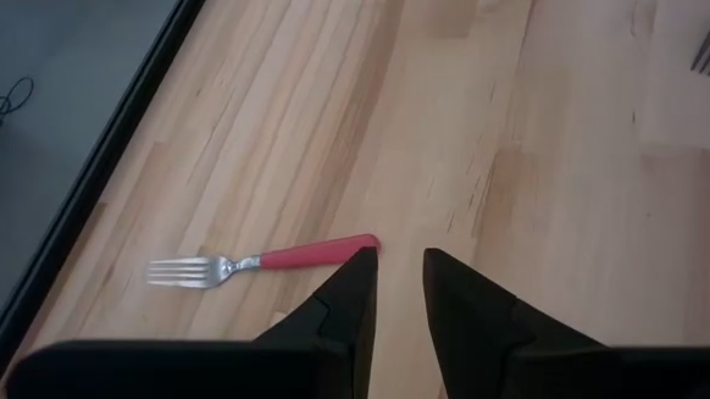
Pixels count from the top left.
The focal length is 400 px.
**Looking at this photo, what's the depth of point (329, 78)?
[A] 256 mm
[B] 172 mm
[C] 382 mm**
[C] 382 mm

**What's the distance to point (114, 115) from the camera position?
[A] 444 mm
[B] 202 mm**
[A] 444 mm

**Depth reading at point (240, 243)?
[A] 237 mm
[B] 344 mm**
[B] 344 mm

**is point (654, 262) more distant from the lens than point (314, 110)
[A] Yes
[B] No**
[B] No

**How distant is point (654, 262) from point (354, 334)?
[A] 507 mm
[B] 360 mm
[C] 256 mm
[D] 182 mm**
[C] 256 mm

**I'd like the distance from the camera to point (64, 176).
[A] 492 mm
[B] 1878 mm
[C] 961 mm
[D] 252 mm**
[B] 1878 mm

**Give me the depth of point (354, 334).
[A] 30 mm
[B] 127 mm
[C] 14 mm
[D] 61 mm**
[D] 61 mm

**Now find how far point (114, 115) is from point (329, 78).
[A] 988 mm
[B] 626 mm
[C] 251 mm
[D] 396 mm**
[C] 251 mm

